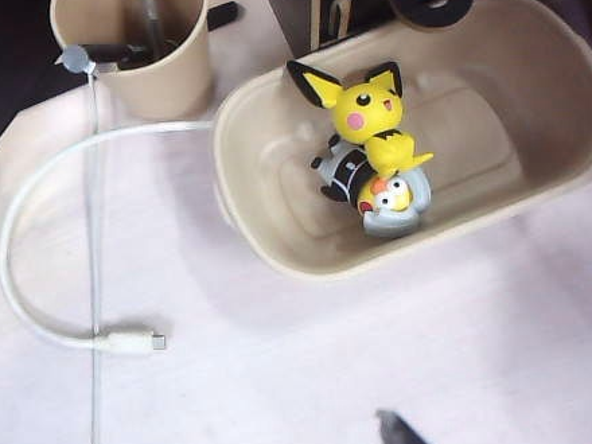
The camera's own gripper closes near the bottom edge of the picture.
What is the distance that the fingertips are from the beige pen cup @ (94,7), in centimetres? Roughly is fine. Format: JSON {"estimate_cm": 27}
